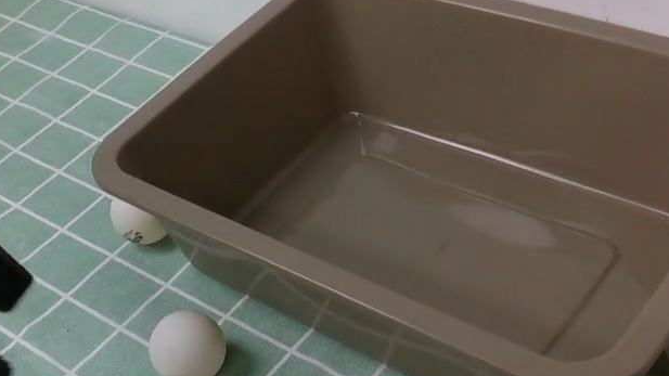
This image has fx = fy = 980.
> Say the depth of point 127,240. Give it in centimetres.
It's roughly 61.1 centimetres from the lens.
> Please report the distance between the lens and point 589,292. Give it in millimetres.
Point 589,292 sits about 530 millimetres away.
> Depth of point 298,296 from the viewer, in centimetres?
About 49.8 centimetres from the camera.
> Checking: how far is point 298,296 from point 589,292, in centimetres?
Looks like 15.4 centimetres.
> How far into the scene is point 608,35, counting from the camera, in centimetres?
About 54.0 centimetres.
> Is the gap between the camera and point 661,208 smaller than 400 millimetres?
nope
